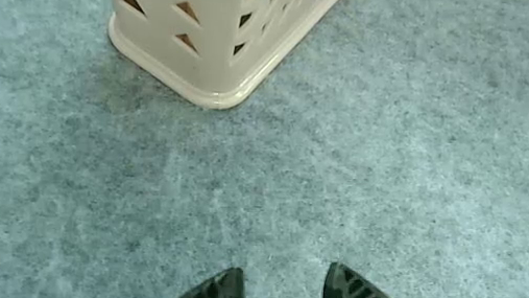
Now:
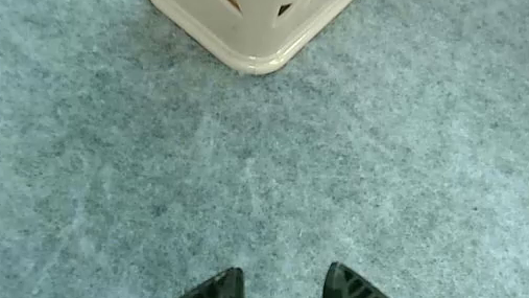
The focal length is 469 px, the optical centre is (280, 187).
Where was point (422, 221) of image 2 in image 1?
[386, 236]
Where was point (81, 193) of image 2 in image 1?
[57, 236]
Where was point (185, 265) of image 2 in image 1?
[160, 296]
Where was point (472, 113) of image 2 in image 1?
[429, 129]
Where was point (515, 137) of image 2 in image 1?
[472, 149]
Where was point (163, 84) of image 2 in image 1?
[131, 125]
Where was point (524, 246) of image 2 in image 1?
[486, 252]
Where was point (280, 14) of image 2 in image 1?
[235, 53]
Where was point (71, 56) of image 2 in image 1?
[42, 106]
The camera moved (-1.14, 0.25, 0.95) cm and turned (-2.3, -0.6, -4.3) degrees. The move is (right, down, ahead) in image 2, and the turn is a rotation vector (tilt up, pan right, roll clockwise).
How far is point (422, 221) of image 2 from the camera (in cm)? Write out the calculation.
In image 1: (386, 236)
Lens distortion: small
With the camera's turn undone = (386, 236) rotated by (2.3, 0.6, 4.3) degrees = (387, 225)
Shift in x = 387 − 422 = -35 px
Pixels from centre = 387 − 280 = 107 px
Depth = (focal length × move right − pixels from centre × move ahead) ÷ shift = (469 × (-1.14) − 107 × 0.95) ÷ (-35) = (-534.66 − 101.65) ÷ (-35) = -636.31 ÷ (-35) = 18.2 cm
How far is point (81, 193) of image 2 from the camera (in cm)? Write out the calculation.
In image 1: (57, 236)
Lens distortion: small
With the camera's turn undone = (57, 236) rotated by (2.3, 0.6, 4.3) degrees = (61, 200)
Shift in x = 61 − 81 = -20 px
Pixels from centre = 61 − 280 = -219 px
Depth = (focal length × move right − pixels from centre × move ahead) ÷ shift = (469 × (-1.14) − (-219) × 0.95) ÷ (-20) = (-534.66 − (-208.05)) ÷ (-20) = -326.61 ÷ (-20) = 16.3 cm
